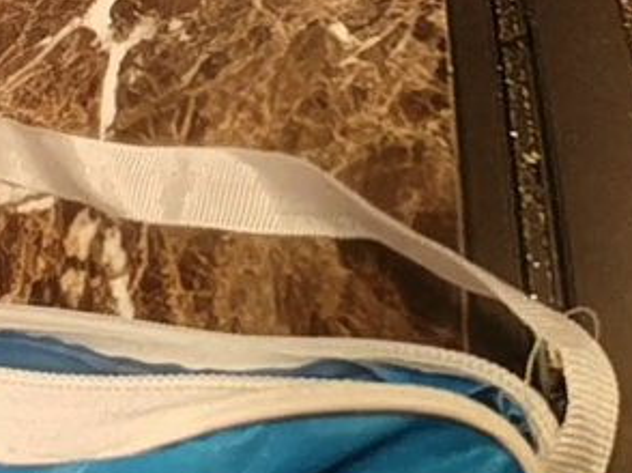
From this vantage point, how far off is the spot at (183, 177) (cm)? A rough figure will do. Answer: 18 centimeters
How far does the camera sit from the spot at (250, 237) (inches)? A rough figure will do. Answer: 6 inches
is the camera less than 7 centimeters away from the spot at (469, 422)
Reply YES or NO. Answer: NO
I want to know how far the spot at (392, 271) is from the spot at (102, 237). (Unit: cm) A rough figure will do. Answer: 8 centimeters
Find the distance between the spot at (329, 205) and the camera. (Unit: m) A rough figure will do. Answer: 0.16 meters
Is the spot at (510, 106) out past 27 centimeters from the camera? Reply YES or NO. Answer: NO
